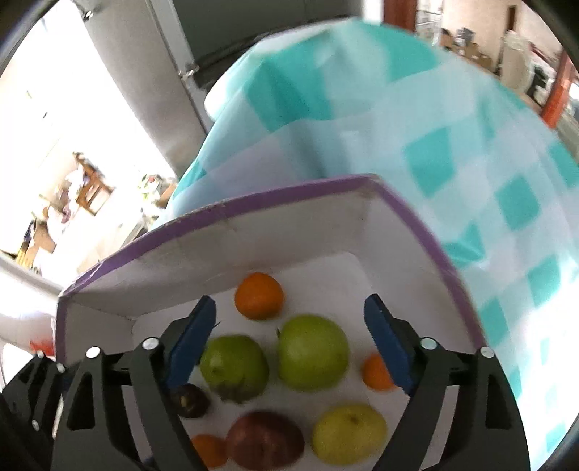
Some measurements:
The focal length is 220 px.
greater camera distance (the spot at pixel column 466, row 342, the spot at pixel column 182, row 185): the spot at pixel column 182, row 185
Euclidean the spot at pixel column 287, row 401–the spot at pixel column 182, row 185: 8.3 inches
z offset the spot at pixel column 178, row 206 from the spot at pixel column 272, row 219: 1.0 inches
distance between the spot at pixel column 272, row 219 and the spot at pixel column 312, row 163: 2.0 inches
